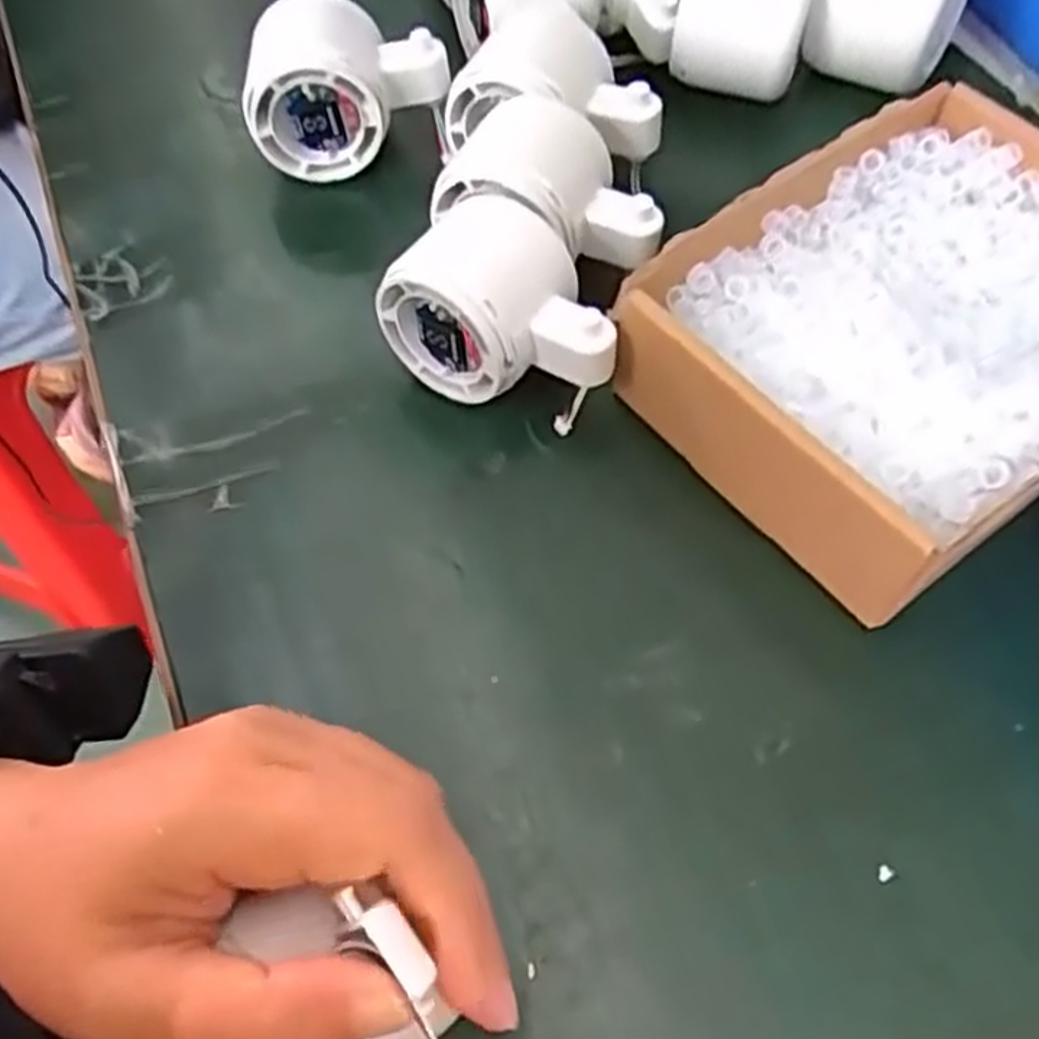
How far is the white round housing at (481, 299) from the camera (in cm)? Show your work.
Endpoints: (378, 325), (614, 325)
Physical size: about 8.4 cm
Size in pixels = 614 - 378 = 236 px
Focal length: about 970 px
Depth = focal length * physical size / size in pixels = 970 * 8.4 / 236 = 34.5 cm
